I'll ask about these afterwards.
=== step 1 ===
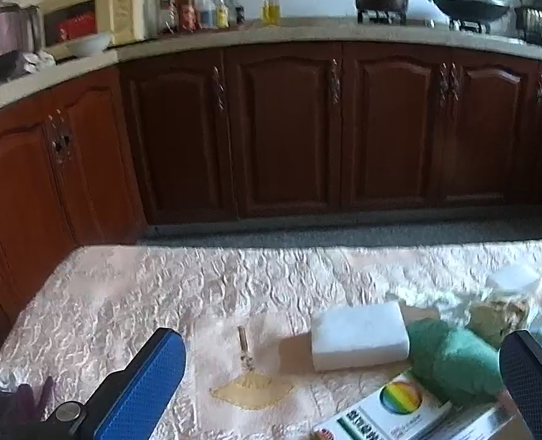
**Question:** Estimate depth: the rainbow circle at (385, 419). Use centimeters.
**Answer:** From the lens, the rainbow circle at (385, 419) is about 24.2 cm away.

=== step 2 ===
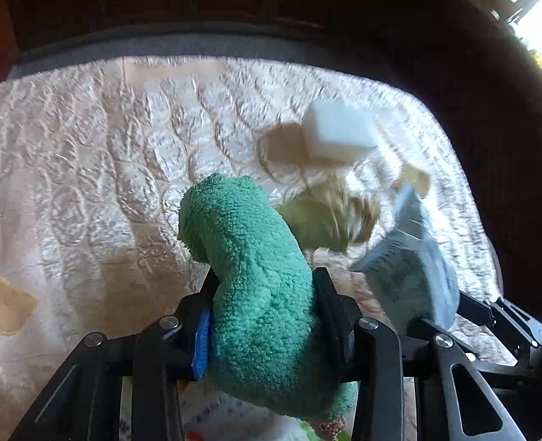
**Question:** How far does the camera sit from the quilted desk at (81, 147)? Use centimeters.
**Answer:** The depth of the quilted desk at (81, 147) is 15.1 cm.

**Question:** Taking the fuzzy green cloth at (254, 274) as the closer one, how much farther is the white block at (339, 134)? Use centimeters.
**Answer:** Along the optical axis, the white block at (339, 134) is offset behind the fuzzy green cloth at (254, 274) by 9.7 cm.

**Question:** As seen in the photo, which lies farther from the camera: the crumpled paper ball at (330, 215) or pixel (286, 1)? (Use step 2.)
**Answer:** Between the crumpled paper ball at (330, 215) and pixel (286, 1), the greater distance from the camera belongs to pixel (286, 1).

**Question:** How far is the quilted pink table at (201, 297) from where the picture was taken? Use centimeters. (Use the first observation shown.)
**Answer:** The camera sees the quilted pink table at (201, 297) at a depth of 42.4 cm.

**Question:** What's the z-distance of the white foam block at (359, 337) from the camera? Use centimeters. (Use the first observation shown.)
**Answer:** The camera sees the white foam block at (359, 337) at a depth of 31.5 cm.

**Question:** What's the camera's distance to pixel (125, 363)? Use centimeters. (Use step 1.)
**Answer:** The depth of pixel (125, 363) is 34.3 cm.

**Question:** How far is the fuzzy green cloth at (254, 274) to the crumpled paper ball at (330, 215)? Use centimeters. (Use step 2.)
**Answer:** The actual distance between the fuzzy green cloth at (254, 274) and the crumpled paper ball at (330, 215) is close to 5.8 cm.

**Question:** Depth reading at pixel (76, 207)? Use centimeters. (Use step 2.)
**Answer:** Pixel (76, 207) sits 14.0 cm from the camera.

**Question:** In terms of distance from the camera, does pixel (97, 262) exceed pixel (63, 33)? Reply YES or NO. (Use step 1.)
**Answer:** NO

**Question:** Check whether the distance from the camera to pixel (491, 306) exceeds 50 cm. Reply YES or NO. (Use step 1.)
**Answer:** NO

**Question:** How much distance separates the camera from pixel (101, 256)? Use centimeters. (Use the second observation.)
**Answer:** The distance between the camera and pixel (101, 256) comes out to 13.8 cm.

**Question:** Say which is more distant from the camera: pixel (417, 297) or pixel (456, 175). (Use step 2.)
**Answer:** Comparing pixel (417, 297) with pixel (456, 175), the object at greater depth is pixel (456, 175).

